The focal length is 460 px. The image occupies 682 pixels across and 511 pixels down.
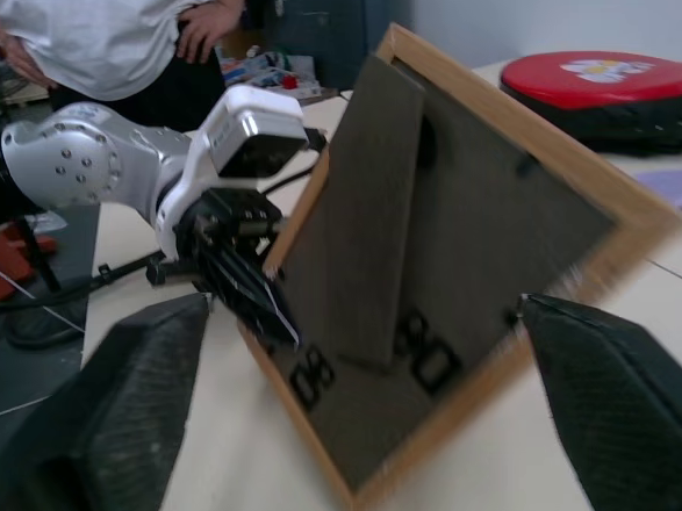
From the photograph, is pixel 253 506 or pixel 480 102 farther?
pixel 253 506

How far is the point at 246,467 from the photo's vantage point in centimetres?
23.5

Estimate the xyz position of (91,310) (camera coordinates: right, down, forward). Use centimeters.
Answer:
(-20.6, 4.5, 37.2)

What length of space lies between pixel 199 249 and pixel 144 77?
0.81 meters

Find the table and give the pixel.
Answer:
(236,412)

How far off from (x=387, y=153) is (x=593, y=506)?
12.7cm

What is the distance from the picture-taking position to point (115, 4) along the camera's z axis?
86.3cm

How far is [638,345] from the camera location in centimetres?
7.0

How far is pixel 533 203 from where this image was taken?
0.14 metres

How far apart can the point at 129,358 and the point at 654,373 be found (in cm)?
7.6

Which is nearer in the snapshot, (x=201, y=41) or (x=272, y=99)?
(x=272, y=99)

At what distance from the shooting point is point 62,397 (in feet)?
0.20

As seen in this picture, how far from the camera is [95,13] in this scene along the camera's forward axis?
862mm

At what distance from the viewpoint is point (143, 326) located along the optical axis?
0.07 meters

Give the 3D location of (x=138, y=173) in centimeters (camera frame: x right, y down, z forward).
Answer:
(-13.1, -5.3, 29.6)

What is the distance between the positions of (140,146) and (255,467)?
0.679 feet

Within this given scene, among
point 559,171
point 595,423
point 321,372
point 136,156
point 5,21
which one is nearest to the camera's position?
point 595,423

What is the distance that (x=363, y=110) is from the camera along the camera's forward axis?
0.18 metres
